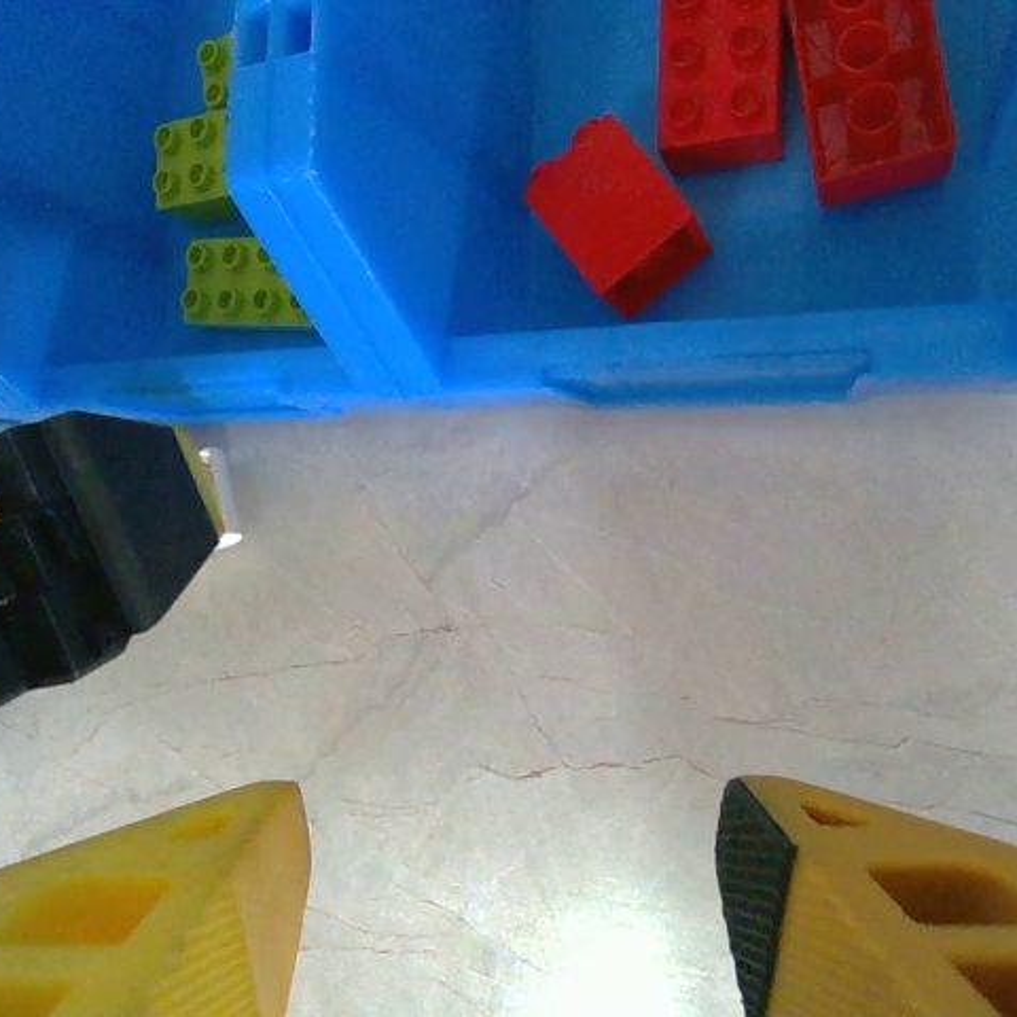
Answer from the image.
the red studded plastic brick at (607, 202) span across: 3.2 centimetres
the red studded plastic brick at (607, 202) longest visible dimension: 4.6 centimetres
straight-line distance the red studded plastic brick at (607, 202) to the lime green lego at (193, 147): 16.3 centimetres
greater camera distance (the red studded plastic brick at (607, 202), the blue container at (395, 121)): The red studded plastic brick
